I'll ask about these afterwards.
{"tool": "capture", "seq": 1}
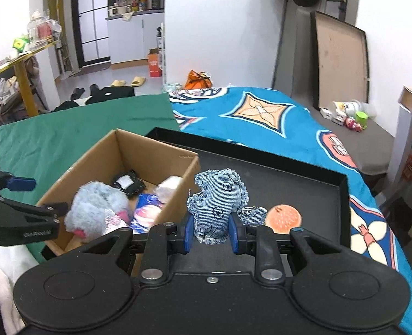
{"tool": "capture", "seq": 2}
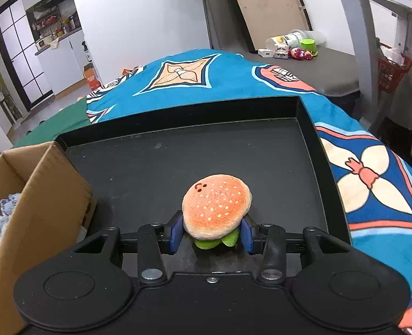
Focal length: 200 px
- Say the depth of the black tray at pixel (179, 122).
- approx. 26.8 cm
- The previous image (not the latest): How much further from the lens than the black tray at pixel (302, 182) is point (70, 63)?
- approx. 202.2 cm
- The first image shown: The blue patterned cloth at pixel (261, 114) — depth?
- approx. 53.4 cm
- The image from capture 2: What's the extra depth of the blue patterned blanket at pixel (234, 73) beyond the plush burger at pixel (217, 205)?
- approx. 25.8 cm
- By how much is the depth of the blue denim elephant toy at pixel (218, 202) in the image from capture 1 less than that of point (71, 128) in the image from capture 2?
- 25.8 cm
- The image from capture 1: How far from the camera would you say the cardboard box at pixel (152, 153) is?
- approx. 28.8 cm
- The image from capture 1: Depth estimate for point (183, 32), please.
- approx. 126.7 cm
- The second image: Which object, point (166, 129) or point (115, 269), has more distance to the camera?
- point (166, 129)
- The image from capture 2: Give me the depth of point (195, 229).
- approx. 11.4 cm
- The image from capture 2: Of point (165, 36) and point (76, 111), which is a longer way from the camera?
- point (165, 36)
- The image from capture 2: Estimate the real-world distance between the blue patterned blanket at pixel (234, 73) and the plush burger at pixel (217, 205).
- approx. 33.6 cm
